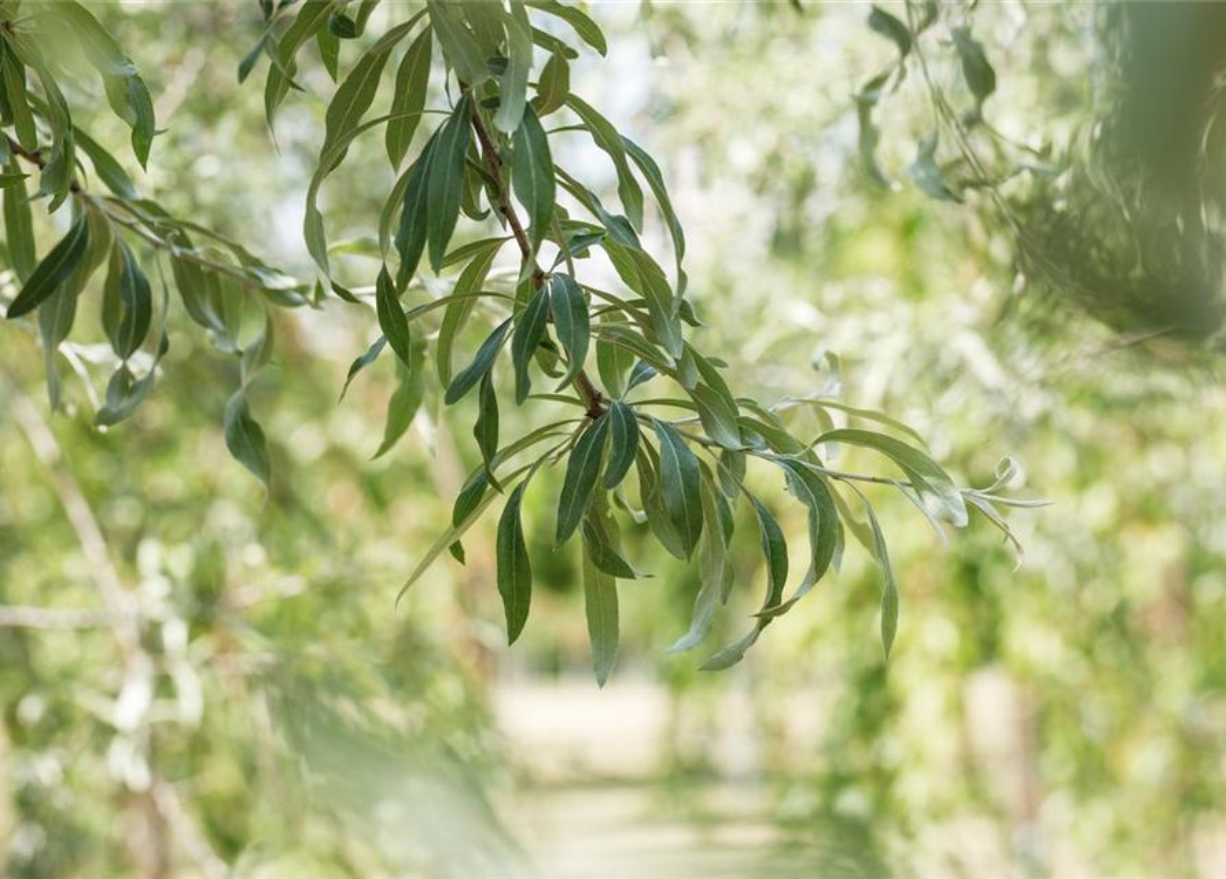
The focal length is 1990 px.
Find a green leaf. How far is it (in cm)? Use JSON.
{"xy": [707, 576], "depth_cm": 86.0}
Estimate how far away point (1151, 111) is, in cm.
52.9
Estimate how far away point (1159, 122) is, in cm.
53.1
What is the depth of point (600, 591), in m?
0.883
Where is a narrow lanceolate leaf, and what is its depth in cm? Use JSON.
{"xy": [772, 587], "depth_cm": 82.3}
